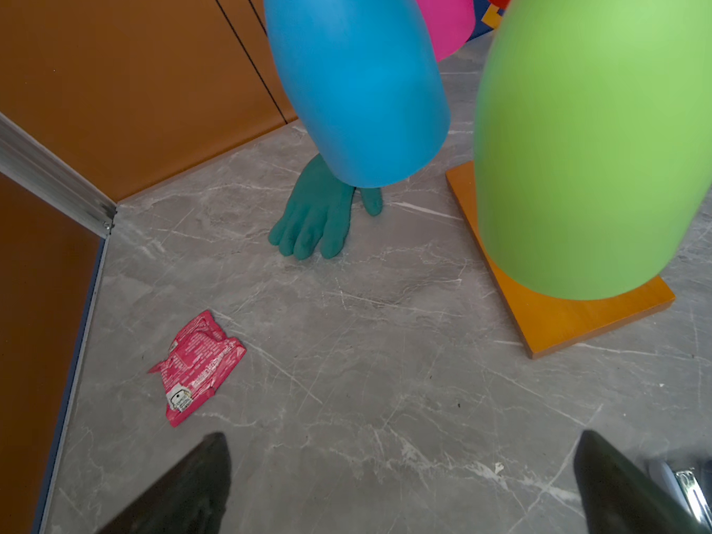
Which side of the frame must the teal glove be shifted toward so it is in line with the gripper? right
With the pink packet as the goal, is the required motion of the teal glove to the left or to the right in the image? left
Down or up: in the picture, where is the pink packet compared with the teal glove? down
